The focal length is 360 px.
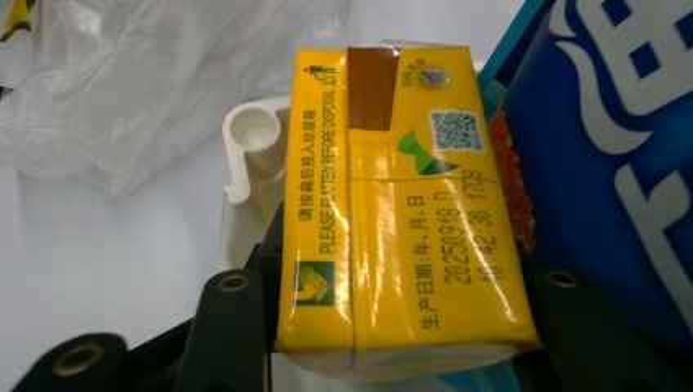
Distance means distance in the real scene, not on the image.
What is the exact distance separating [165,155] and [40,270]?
0.081 metres

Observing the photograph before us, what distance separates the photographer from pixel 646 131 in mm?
66

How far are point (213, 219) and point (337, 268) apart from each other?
139 millimetres

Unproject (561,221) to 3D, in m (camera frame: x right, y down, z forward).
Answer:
(0.052, 0.006, 0.084)

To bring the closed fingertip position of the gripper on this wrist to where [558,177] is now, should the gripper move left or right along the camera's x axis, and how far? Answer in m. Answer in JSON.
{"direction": "right", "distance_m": 0.042}

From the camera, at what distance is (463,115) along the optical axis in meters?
0.080

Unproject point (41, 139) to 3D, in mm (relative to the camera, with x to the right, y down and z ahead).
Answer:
(-118, -22, 137)

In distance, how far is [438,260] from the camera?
6.8 cm

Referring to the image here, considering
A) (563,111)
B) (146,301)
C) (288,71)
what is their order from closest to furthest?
(563,111), (146,301), (288,71)

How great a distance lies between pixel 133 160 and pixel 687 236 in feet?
0.590

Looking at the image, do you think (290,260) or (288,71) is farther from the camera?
(288,71)

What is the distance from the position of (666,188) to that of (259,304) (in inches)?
3.01

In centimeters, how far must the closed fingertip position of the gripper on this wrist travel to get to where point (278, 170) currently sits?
4.4

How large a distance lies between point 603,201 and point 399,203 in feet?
0.143

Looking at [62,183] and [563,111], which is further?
[62,183]

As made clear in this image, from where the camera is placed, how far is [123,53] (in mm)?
130

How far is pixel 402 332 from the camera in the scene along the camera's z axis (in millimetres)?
63

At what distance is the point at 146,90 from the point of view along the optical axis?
0.142 meters

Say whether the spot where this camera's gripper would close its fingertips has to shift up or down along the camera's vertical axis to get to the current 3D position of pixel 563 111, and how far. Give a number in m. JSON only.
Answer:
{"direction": "up", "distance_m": 0.026}

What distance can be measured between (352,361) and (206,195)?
14.6 cm

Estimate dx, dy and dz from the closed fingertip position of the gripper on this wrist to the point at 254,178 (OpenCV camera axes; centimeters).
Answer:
(-4.1, -1.3, 1.2)

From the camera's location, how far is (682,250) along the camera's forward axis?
6.2cm

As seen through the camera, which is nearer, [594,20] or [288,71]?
[594,20]

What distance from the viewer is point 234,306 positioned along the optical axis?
0.211 ft

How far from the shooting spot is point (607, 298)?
65 mm

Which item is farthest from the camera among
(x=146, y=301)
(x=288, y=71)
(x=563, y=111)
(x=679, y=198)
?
(x=288, y=71)

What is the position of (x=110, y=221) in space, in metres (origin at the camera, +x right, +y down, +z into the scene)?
(-0.122, 0.013, 0.183)
